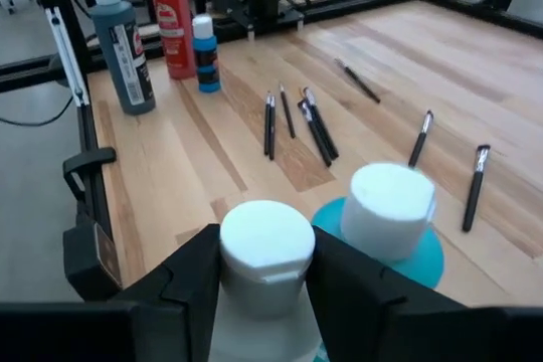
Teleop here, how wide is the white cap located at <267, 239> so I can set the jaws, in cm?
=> 2.6 centimetres.
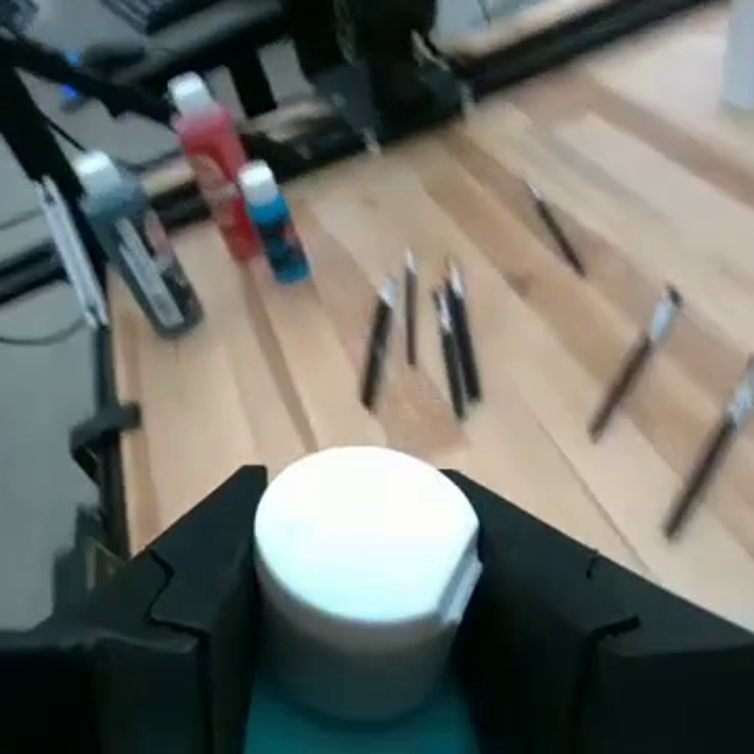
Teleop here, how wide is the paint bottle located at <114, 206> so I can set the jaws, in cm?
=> 4.8 centimetres.
